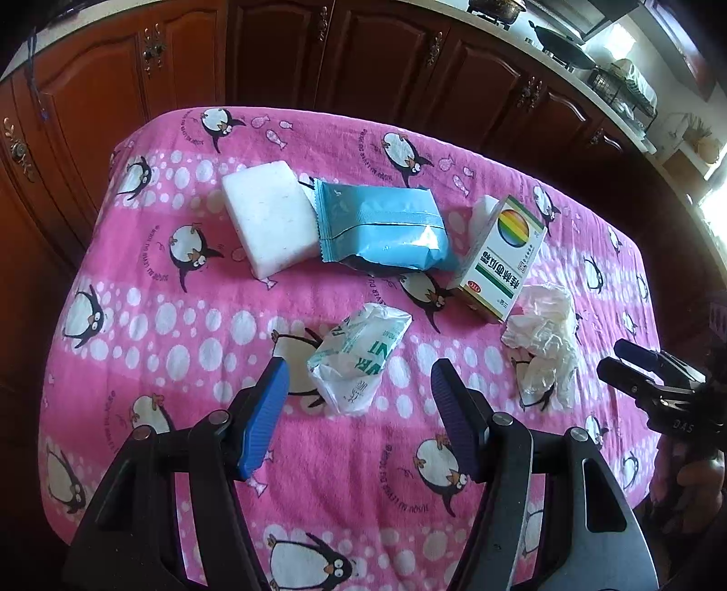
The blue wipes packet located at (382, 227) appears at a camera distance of 0.192 m.
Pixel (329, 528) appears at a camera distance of 0.126 m.
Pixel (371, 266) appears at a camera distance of 0.201 m.
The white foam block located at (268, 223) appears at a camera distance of 0.186 m.
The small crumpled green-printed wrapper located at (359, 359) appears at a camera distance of 0.149 m.
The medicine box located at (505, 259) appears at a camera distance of 0.205 m.
